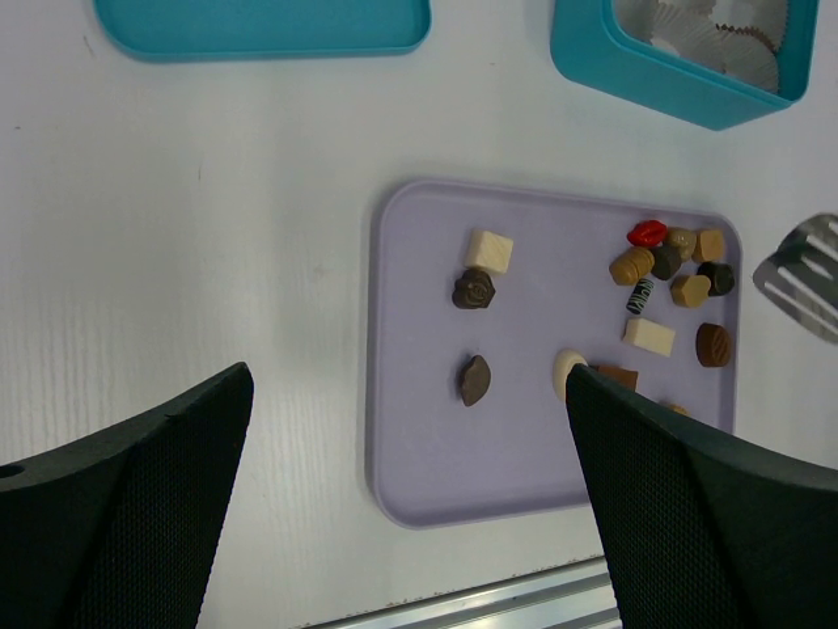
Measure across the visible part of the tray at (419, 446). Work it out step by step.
Physical size ≈ 22.2 cm
Opposite edges: (547, 509), (557, 195)
Size in the image = √((557 - 547)² + (509 - 195)²) = 314 px
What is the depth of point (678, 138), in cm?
40.2
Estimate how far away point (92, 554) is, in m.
0.076
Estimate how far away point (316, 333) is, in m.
0.306
